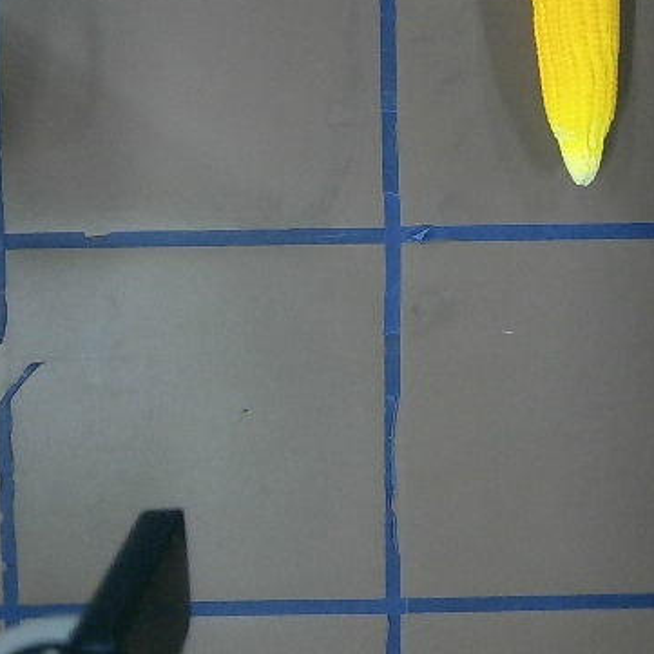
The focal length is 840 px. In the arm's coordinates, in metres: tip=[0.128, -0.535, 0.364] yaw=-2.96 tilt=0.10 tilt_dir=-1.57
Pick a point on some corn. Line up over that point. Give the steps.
Corn: pixel (571, 9)
Going straight down, the gripper lands at: (390, 312)
Error right in the image ≈ 0.106 m
Error up in the image ≈ 0.174 m
Image right, in the arm's axes = (cos(yaw), sin(yaw)) = (cos(-2.96), sin(-2.96)) = (-0.984, -0.181)
Image up, in the arm's axes = (-sin(yaw), cos(yaw)) = (0.181, -0.984)
Move = error right × image right + error up × image up = 0.106 × (-0.984, -0.181) + 0.174 × (0.181, -0.984) = (-0.073, -0.190) m
Goal = tip + move = (0.128, -0.535) + (-0.073, -0.190) = (0.055, -0.725) m
Distance to move = √((-0.073)² + (-0.190)²) = 0.204 m
Lined up before the move (within 0.02 m)? 0.204 ≥ 0.02, so no
